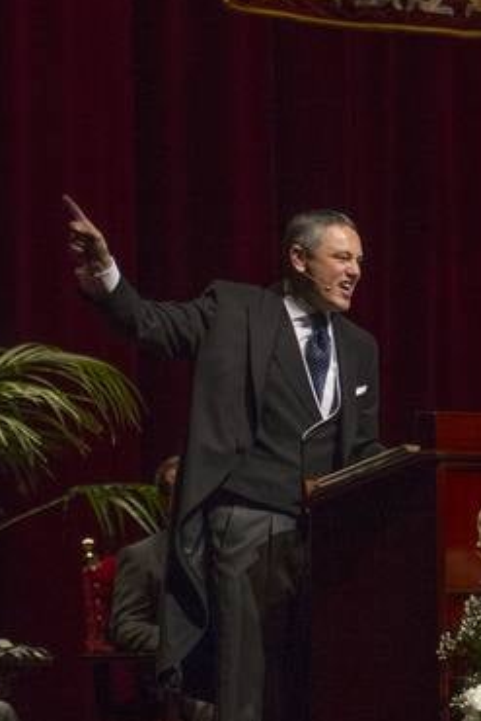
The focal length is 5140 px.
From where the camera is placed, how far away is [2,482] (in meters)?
15.0

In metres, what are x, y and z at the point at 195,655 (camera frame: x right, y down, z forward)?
(-0.07, 0.49, 8.50)

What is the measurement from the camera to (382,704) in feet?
26.1

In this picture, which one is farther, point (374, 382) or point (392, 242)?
point (392, 242)

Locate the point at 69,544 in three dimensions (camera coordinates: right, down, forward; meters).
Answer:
(-0.51, 0.54, 15.17)

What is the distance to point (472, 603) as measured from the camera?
7.62 m

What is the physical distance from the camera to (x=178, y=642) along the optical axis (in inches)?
332

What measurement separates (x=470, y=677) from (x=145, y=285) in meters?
8.31

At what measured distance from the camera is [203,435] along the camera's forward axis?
333 inches

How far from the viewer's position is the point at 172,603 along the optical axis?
849 cm

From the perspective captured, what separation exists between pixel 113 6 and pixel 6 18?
1.43ft

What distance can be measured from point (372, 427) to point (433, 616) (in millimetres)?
1067

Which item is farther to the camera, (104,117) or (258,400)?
(104,117)

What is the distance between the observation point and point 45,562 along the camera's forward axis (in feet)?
49.4

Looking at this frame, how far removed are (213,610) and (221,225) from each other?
7.65 m

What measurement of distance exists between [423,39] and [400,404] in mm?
1215

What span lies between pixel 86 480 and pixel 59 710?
0.68 meters

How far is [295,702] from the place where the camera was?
8449mm

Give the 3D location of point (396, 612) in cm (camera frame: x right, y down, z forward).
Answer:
(24, 39, 789)

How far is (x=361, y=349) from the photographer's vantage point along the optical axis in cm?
879
